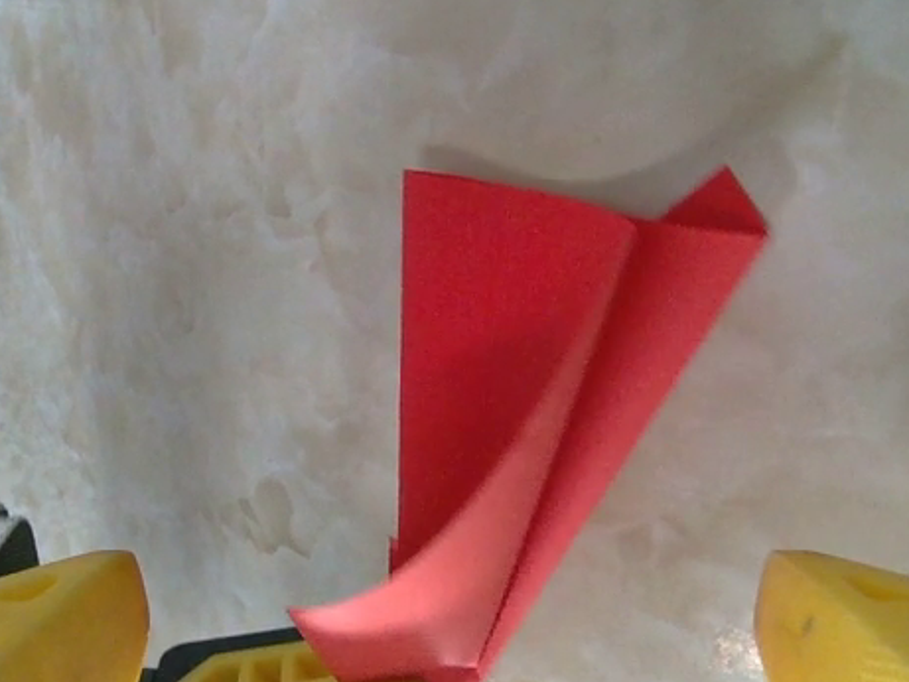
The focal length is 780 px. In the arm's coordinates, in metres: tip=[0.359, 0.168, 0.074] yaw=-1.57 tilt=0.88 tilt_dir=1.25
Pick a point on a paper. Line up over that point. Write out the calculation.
Paper: pixel (559, 314)
Spot straight below the gripper: (724, 451)
Error right in the image ≈ -0.037 m
Error up in the image ≈ 0.019 m
Image right, in the arm's axes = (cos(yaw), sin(yaw)) = (cos(-1.57), sin(-1.57)) = (0.001, -1.000)
Image up, in the arm's axes = (-sin(yaw), cos(yaw)) = (1.000, 0.001)
Move = error right × image right + error up × image up = -0.037 × (0.001, -1.000) + 0.019 × (1.000, 0.001) = (0.019, 0.037) m
Goal = tip + move = (0.359, 0.168) + (0.019, 0.037) = (0.378, 0.205) m
Length of the move = √(0.019² + 0.037²) = 0.042 m
Already lined up (within 0.02 m)? 0.042 ≥ 0.02, so no
